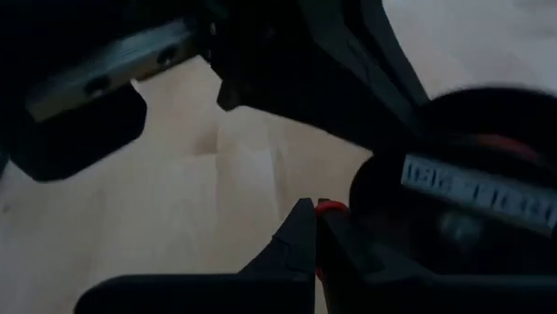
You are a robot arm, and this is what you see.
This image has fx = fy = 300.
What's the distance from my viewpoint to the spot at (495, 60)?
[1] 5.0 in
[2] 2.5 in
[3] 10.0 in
3
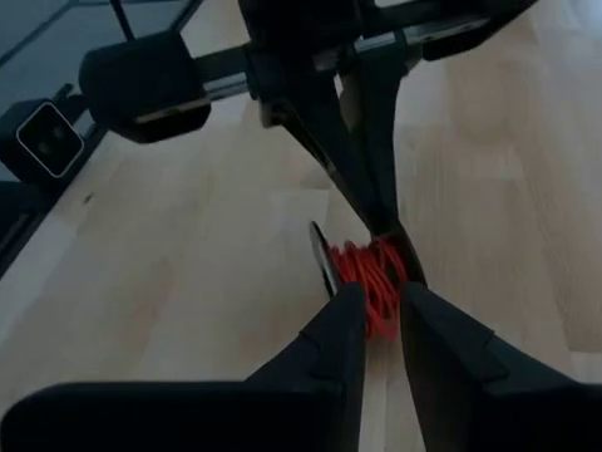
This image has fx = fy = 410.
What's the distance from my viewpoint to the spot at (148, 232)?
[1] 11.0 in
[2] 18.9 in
1
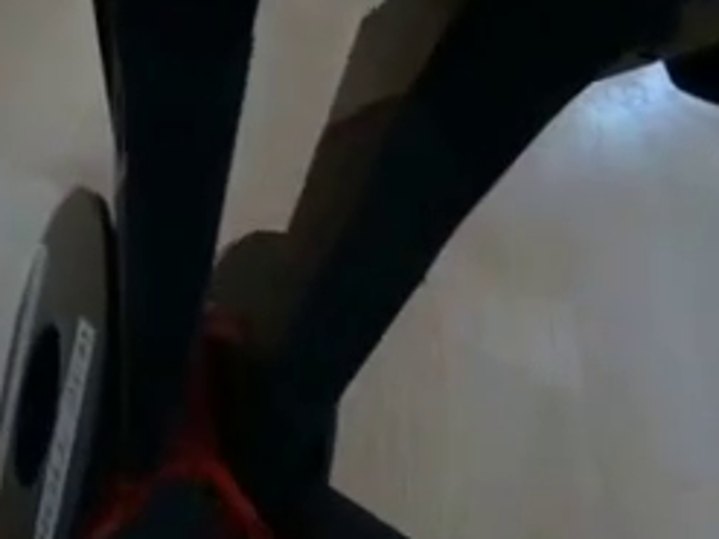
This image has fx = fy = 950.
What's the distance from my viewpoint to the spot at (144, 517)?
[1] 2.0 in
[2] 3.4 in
2
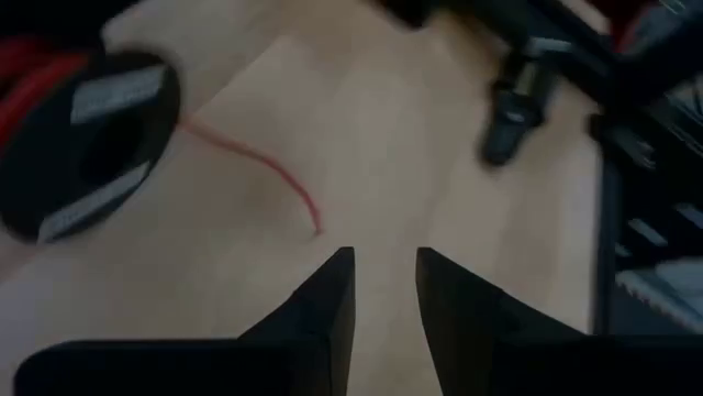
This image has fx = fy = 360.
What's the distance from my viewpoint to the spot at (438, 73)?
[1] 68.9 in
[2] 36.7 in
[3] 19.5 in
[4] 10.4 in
4
